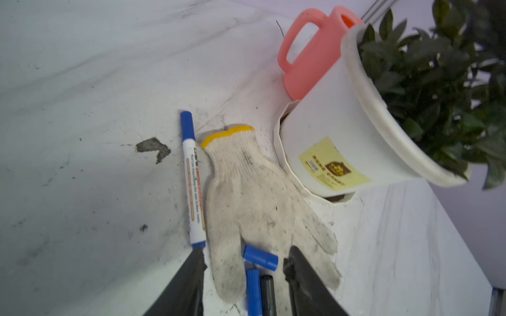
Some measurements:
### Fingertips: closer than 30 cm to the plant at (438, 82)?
Yes

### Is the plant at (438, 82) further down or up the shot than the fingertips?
Up

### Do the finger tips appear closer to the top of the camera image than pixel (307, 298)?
Yes

